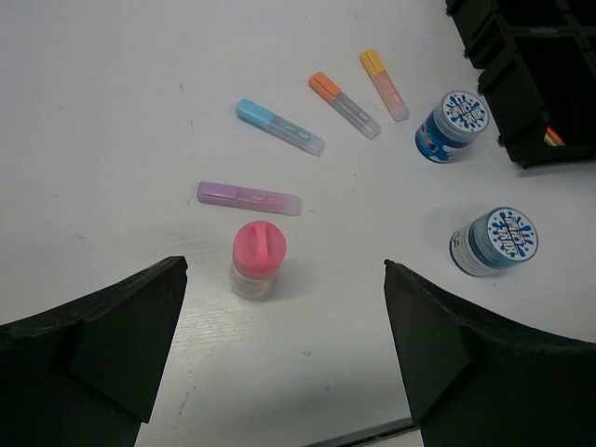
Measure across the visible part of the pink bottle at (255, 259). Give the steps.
Actual size ~ 3.7 cm
Edge pixels: (232, 249), (277, 268)
Apparent size = sqrt((277 - 232)**2 + (268 - 249)**2) = 49 px
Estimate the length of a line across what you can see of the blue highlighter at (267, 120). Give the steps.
Actual size ~ 11.7 cm
Edge pixels: (238, 105), (322, 149)
Apparent size = sqrt((322 - 238)**2 + (149 - 105)**2) = 95 px
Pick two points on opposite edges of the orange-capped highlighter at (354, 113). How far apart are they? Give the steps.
Actual size ~ 11.7 cm
Edge pixels: (312, 75), (377, 134)
Apparent size = sqrt((377 - 312)**2 + (134 - 75)**2) = 88 px
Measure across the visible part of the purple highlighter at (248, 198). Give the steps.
Actual size ~ 11.9 cm
Edge pixels: (197, 191), (300, 206)
Apparent size = sqrt((300 - 197)**2 + (206 - 191)**2) = 104 px
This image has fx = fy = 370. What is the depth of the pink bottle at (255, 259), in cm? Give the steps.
Distance = focal length * actual size / apparent size = 370 * 3.7 / 49 = 27.9 cm
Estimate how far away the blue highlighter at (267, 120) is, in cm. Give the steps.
Distance = focal length * actual size / apparent size = 370 * 11.7 / 95 = 45.6 cm
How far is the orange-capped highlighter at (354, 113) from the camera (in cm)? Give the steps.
Distance = focal length * actual size / apparent size = 370 * 11.7 / 88 = 49.2 cm
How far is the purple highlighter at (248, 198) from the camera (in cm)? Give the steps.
Distance = focal length * actual size / apparent size = 370 * 11.9 / 104 = 42.3 cm
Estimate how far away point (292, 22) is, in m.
0.534
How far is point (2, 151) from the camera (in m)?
0.401
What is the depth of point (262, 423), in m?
0.352
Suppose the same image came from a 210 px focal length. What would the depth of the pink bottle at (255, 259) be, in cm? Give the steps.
Distance = focal length * actual size / apparent size = 210 * 3.7 / 49 = 15.9 cm
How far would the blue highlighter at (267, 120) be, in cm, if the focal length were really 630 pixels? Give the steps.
Distance = focal length * actual size / apparent size = 630 * 11.7 / 95 = 77.6 cm
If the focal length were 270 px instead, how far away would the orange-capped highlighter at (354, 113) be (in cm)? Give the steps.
Distance = focal length * actual size / apparent size = 270 * 11.7 / 88 = 35.9 cm
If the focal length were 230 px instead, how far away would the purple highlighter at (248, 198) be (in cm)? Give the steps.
Distance = focal length * actual size / apparent size = 230 * 11.9 / 104 = 26.3 cm
